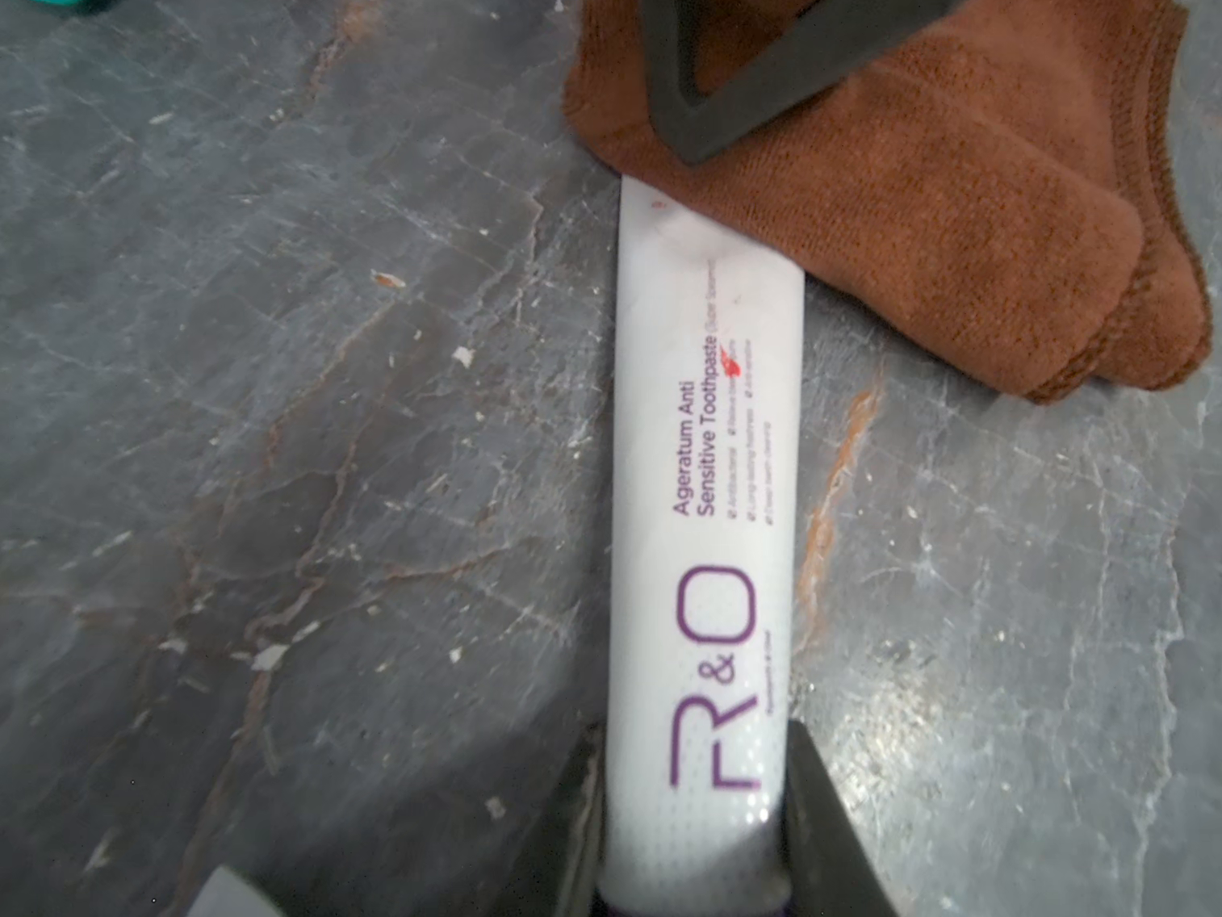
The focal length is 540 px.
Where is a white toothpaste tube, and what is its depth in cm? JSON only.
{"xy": [708, 364], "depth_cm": 10.7}
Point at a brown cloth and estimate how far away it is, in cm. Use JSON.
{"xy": [966, 186], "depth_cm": 11.6}
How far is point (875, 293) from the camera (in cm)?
12.6
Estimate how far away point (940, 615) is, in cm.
11.6
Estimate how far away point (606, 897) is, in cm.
7.7
